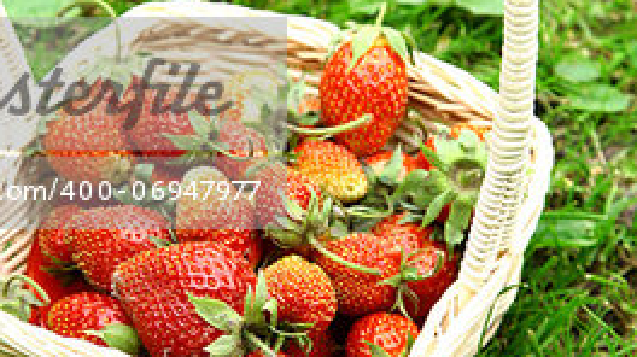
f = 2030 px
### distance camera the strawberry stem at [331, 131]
0.56 m

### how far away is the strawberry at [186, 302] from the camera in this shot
0.51 m

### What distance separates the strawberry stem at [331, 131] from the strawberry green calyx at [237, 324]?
0.07 m

